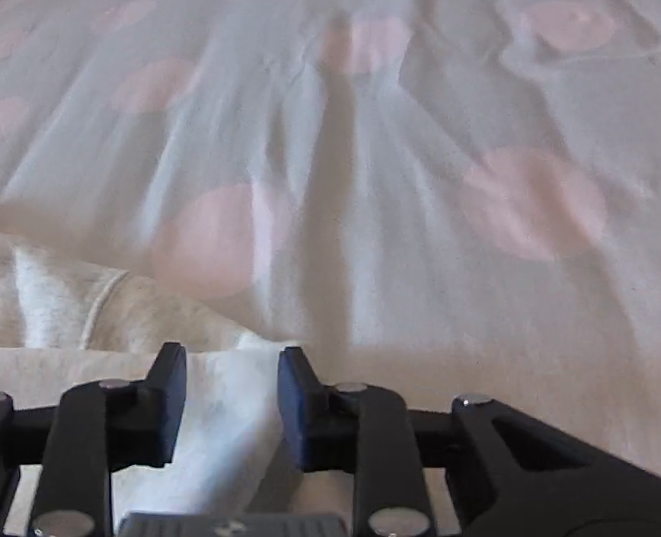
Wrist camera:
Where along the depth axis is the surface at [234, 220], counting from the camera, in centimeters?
About 27.0 centimeters
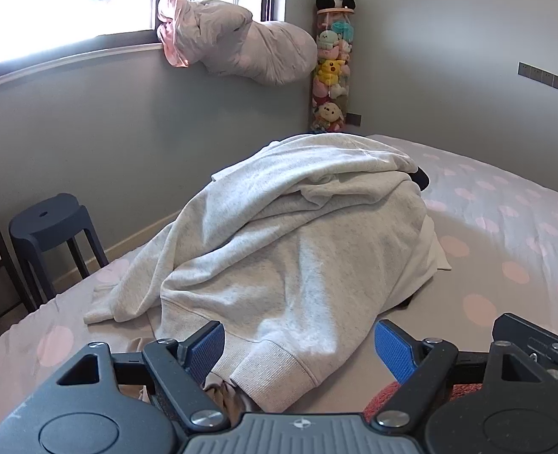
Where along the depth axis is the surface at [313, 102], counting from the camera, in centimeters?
About 222.7 centimeters
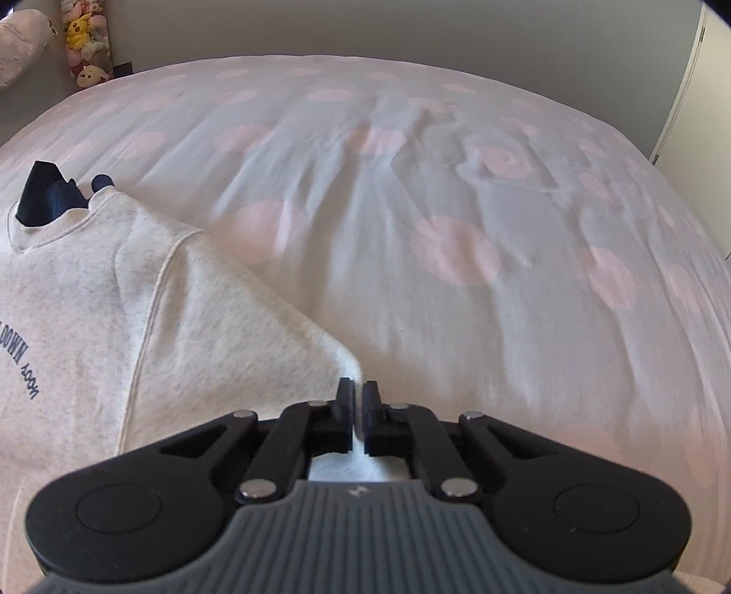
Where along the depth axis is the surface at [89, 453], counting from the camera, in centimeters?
About 12.7 centimeters
